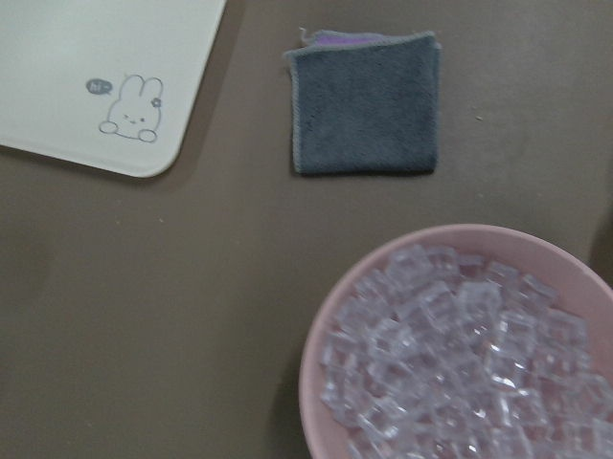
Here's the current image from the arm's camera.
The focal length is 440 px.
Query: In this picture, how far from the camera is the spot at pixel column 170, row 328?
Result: 15.0 inches
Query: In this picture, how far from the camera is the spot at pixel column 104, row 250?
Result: 15.6 inches
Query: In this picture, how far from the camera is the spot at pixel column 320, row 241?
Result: 15.1 inches
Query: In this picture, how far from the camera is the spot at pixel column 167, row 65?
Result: 16.7 inches
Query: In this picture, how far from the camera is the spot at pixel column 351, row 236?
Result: 15.0 inches
